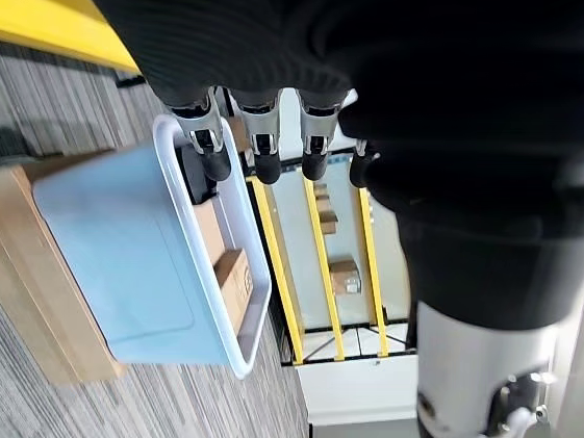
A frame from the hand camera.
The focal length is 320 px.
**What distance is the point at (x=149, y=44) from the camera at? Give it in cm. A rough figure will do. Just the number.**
8

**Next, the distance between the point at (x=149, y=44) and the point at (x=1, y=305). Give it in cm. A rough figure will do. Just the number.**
72

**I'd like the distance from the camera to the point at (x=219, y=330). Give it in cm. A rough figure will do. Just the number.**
54

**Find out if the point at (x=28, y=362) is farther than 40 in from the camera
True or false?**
false

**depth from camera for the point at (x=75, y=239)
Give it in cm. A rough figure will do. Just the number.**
54

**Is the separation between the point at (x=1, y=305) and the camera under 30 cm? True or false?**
false

